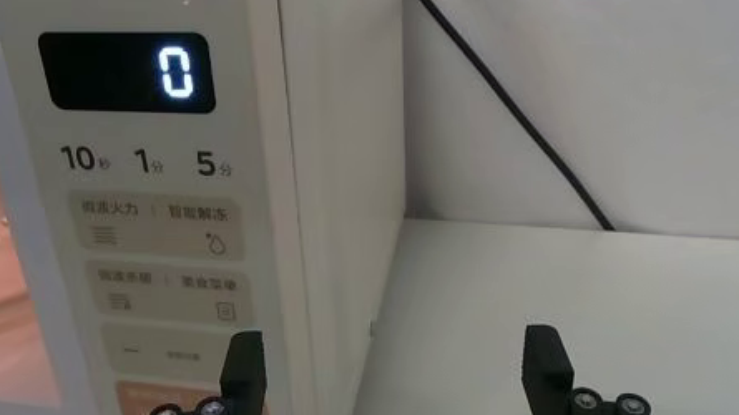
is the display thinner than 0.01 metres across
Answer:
no
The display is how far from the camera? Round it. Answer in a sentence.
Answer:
The display appears at a camera distance of 0.18 metres.
